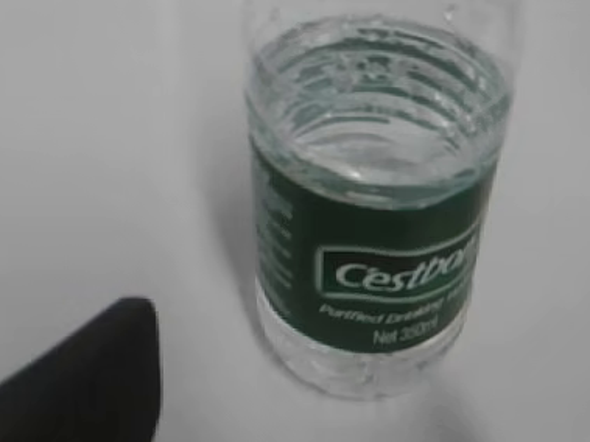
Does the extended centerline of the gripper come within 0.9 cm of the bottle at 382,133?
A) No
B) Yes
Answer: A) No
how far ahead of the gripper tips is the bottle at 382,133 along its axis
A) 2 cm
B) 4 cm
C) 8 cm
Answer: B) 4 cm
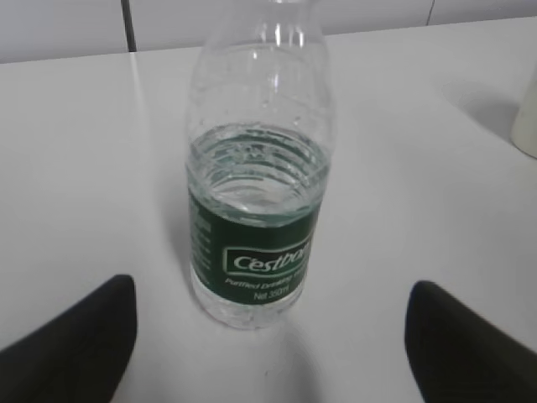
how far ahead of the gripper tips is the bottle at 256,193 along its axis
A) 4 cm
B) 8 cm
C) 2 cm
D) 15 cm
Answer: A) 4 cm
